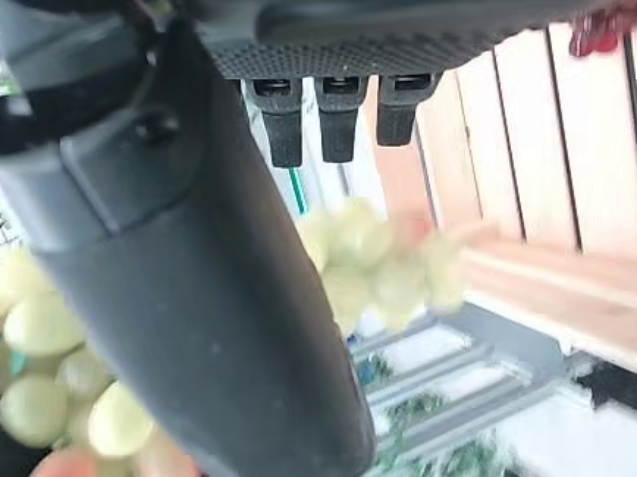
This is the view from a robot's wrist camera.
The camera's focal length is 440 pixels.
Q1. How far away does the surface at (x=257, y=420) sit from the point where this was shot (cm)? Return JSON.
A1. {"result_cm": 9.1}

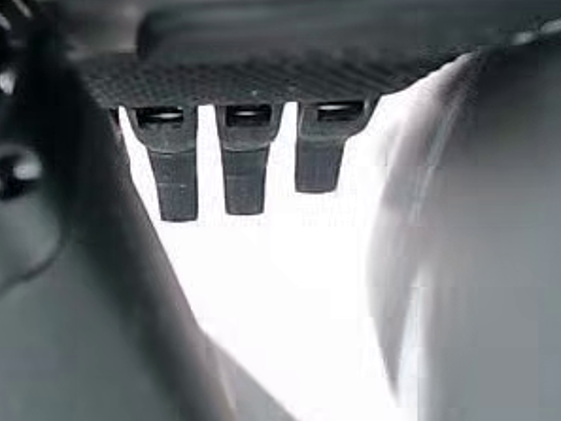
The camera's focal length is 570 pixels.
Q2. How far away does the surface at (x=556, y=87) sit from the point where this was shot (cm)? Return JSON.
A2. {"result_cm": 8.7}

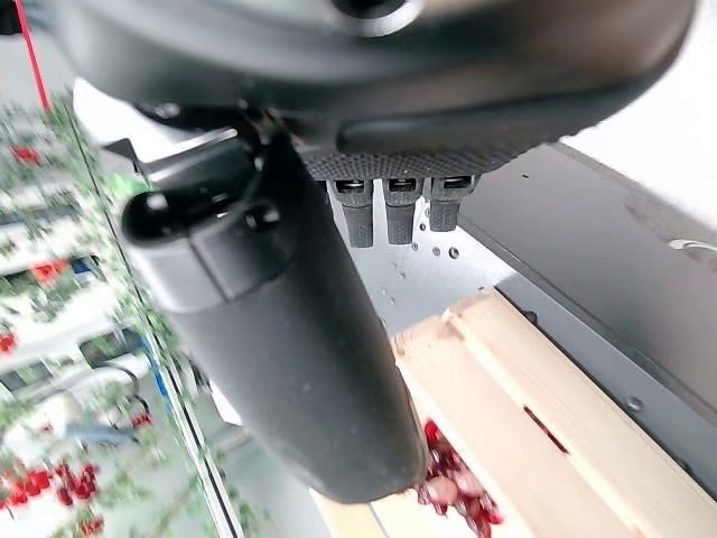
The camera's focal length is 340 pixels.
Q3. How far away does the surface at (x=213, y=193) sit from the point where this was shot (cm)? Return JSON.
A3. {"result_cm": 6.0}

